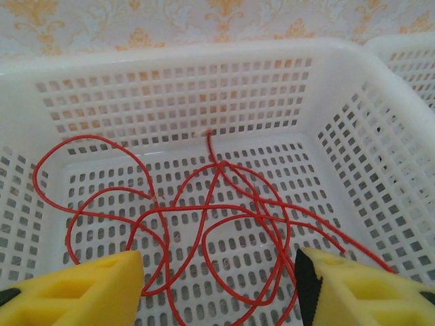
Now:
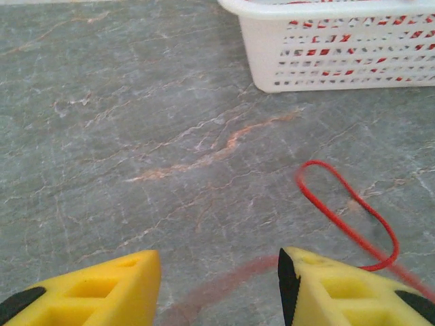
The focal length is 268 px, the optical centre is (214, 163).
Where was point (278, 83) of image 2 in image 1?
out of view
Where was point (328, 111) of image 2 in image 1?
out of view
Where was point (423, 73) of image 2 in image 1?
out of view
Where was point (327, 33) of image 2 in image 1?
out of view
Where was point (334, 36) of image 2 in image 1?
out of view
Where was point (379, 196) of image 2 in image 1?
out of view
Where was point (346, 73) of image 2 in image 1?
out of view
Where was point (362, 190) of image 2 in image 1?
out of view
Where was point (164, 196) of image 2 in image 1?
out of view
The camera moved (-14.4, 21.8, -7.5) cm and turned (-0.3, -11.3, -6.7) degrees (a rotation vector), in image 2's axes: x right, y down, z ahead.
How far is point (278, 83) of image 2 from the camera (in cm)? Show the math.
Same point in image 1: out of view, so can't triangulate
Depth by eye ≈ 25.5 cm
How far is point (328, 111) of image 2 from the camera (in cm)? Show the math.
Same point in image 1: out of view, so can't triangulate
Depth by eye ≈ 26.2 cm
